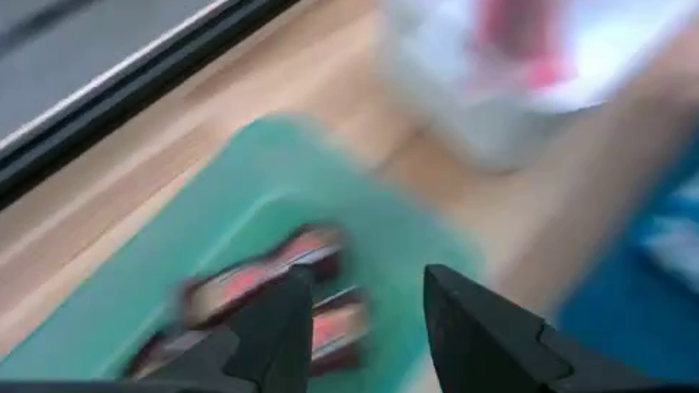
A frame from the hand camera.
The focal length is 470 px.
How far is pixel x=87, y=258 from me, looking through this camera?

Approx. 25.2 cm.

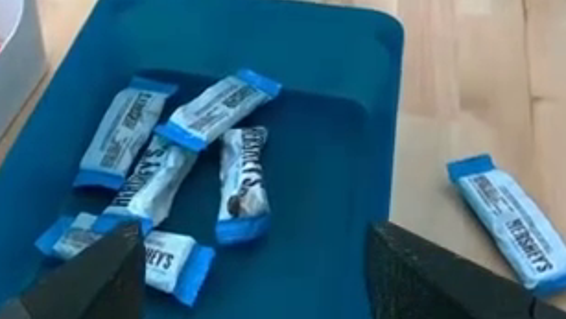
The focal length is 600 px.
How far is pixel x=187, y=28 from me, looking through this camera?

Approx. 38.5 cm.

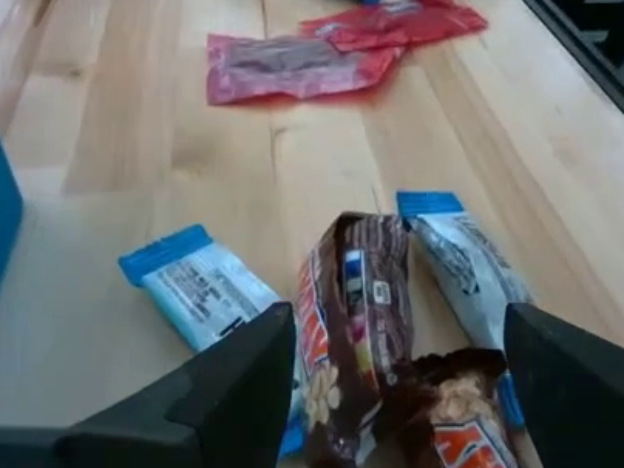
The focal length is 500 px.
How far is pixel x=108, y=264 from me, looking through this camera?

Approx. 19.2 cm.

